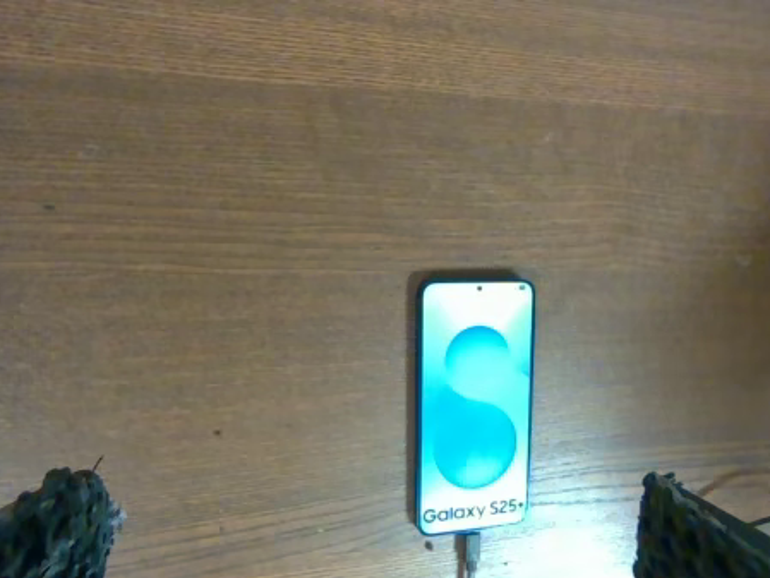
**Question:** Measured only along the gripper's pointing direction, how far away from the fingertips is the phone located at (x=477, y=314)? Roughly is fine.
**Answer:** ~23 centimetres

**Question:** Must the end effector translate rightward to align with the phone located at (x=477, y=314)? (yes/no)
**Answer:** yes

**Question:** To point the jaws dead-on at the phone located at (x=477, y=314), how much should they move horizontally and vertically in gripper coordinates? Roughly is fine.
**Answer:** 6 centimetres right; 8 centimetres down

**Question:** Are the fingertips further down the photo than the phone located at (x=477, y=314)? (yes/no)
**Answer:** yes

